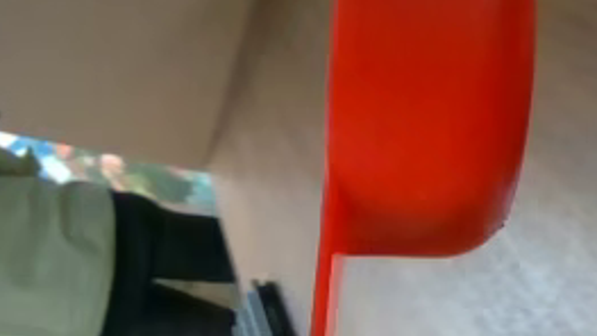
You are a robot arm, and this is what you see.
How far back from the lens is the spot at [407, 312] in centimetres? 46.2 centimeters.
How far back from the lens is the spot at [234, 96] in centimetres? 92.9 centimeters.
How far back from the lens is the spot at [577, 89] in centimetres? 35.1 centimeters.
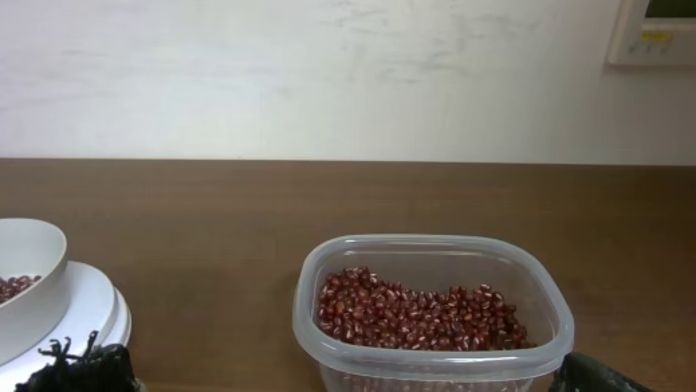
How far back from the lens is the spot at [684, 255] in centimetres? 42.9 centimeters.
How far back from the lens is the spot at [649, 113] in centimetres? 59.7 centimeters.
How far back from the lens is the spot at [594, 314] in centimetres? 35.3 centimeters.
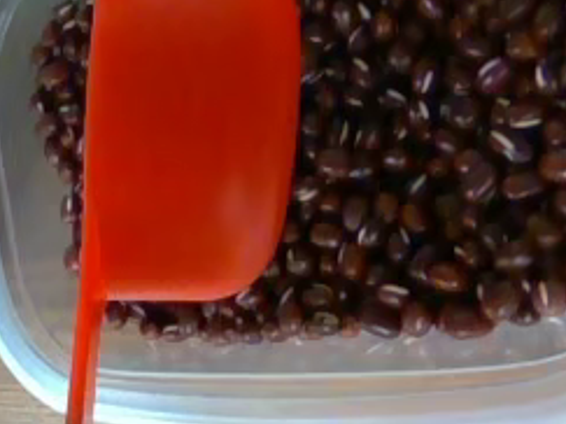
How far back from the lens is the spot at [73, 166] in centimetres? 19.4 centimeters.
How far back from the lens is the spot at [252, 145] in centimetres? 10.7 centimeters.
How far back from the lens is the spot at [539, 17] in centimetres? 14.6 centimeters.
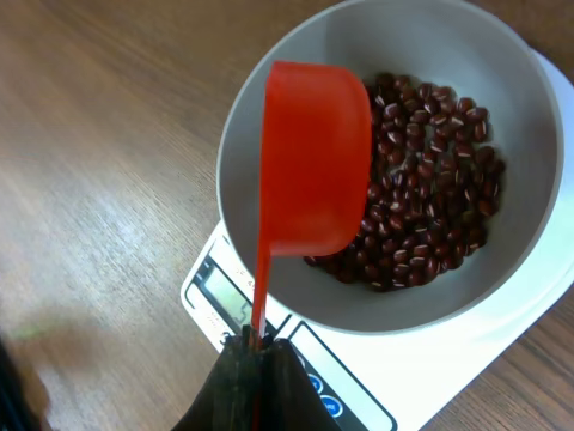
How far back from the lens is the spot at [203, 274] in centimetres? 24.9 centimeters.
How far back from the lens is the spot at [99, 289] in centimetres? 32.3 centimeters.
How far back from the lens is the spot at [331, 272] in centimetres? 17.7 centimeters.
